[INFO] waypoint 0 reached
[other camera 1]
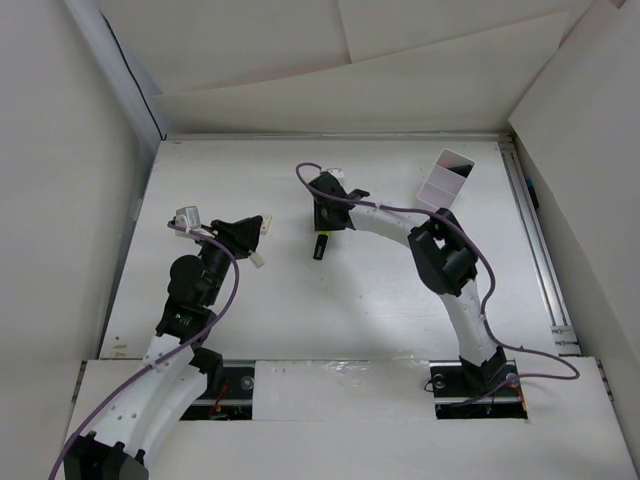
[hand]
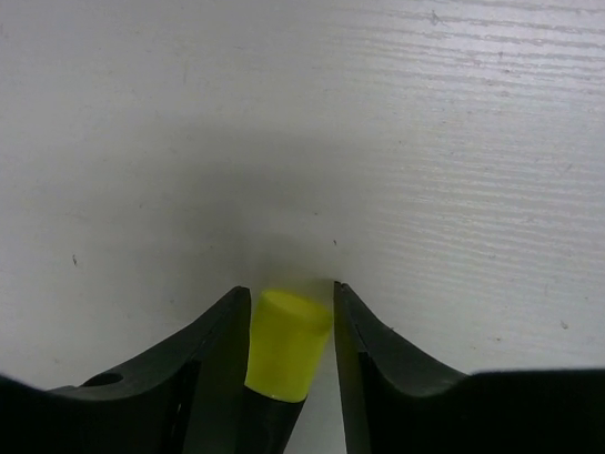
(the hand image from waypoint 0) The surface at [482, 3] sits 12.8 cm from the camera.
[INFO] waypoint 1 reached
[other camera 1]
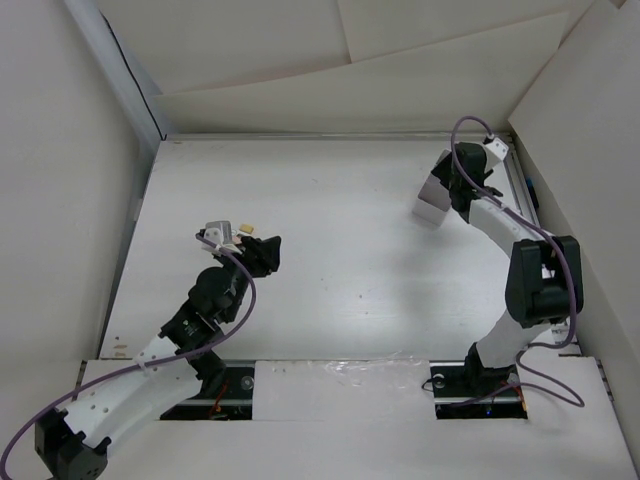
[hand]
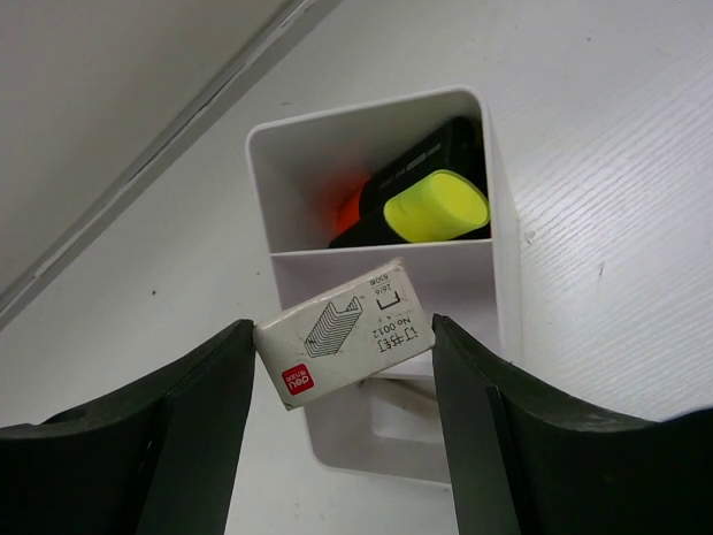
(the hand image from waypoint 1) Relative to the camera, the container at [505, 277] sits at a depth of 17.6 cm.
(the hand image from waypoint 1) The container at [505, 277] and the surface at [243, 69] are 30.7 cm apart.
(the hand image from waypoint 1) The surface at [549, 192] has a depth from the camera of 26.1 cm.
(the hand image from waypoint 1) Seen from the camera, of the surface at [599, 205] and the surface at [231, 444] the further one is the surface at [599, 205].
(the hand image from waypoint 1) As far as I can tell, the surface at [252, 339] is 13.6 cm from the camera.
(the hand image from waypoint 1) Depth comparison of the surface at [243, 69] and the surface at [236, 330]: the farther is the surface at [243, 69].
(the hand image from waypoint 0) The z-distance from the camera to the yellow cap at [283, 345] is 14.5 cm.
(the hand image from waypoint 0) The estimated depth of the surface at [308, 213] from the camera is 14.8 cm.
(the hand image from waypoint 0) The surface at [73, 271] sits 16.5 cm from the camera.
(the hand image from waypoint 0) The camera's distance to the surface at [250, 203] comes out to 15.0 cm.
